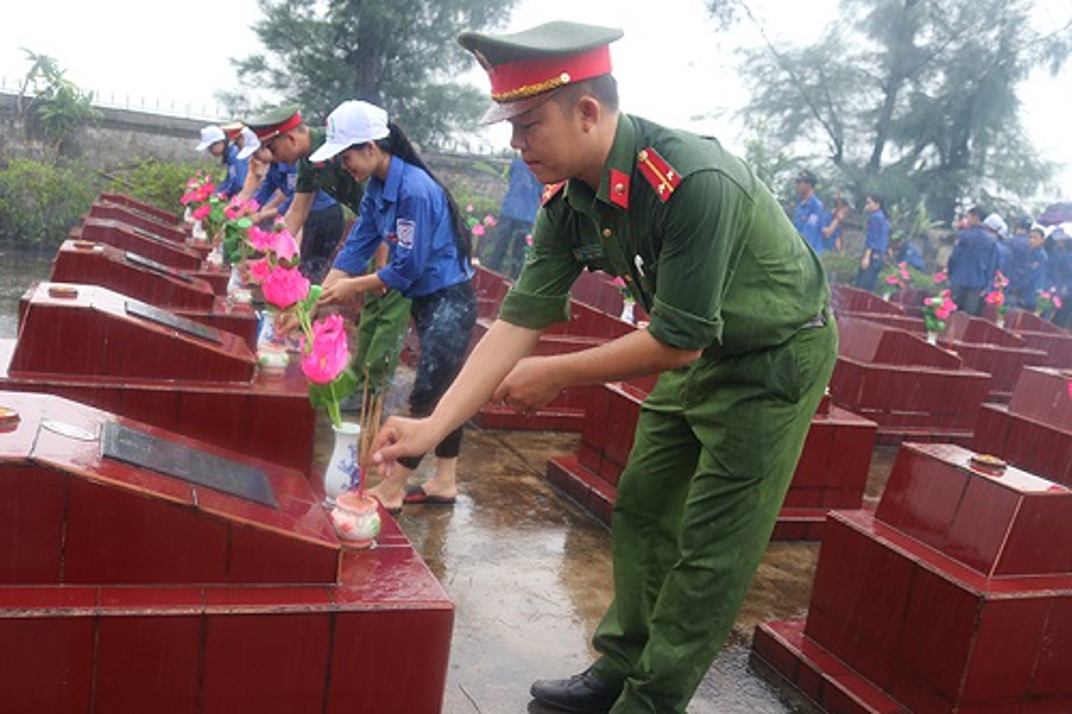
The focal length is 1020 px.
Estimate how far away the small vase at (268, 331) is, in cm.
395.5
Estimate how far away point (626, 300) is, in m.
7.117
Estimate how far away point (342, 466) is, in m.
3.102
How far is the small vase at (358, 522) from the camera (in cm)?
244.3
